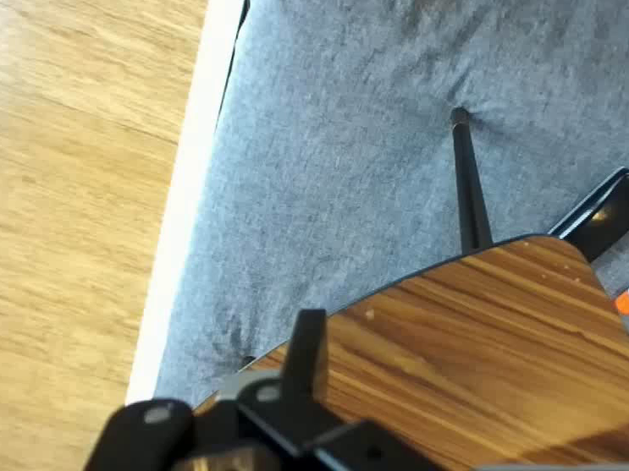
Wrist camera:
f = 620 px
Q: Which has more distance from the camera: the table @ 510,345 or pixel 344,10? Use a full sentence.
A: Comparing how far pixel 344,10 and the table @ 510,345 are from the camera, the farther is pixel 344,10.
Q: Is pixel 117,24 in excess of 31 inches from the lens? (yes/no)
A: yes
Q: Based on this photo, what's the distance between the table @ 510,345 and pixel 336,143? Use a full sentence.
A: Pixel 336,143 lies at a distance from the table @ 510,345 of about 50.9 centimeters.
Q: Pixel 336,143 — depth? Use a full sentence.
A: The estimated depth of pixel 336,143 from the camera is 75.8 centimeters.
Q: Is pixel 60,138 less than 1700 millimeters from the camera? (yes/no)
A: yes
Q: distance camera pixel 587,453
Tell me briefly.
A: The range from the camera to pixel 587,453 is 29.3 centimeters.
